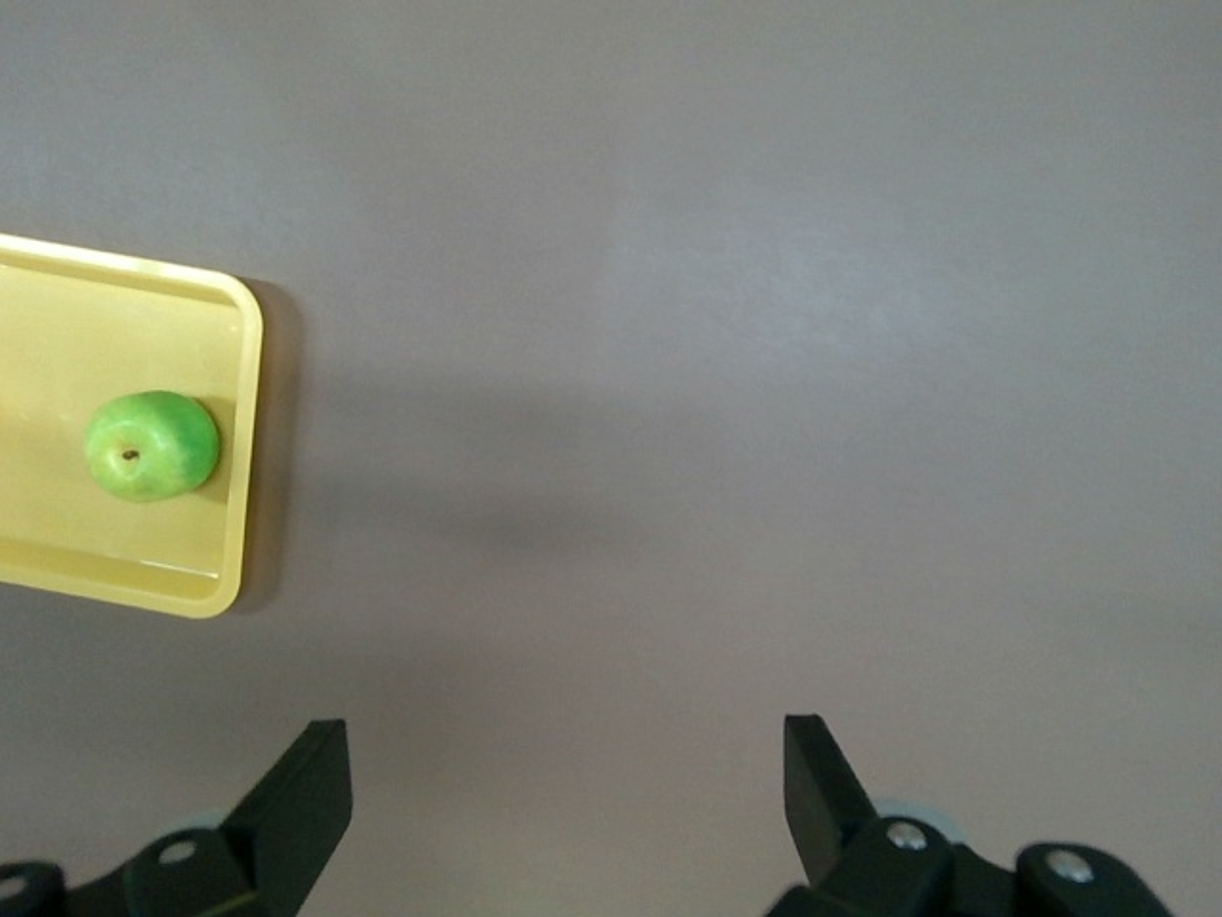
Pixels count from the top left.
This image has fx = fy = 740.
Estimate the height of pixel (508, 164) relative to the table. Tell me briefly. Its height is 0.0cm.
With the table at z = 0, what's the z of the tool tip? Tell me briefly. The tips are 39.0cm up.
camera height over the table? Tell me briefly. It's 54.1cm up.
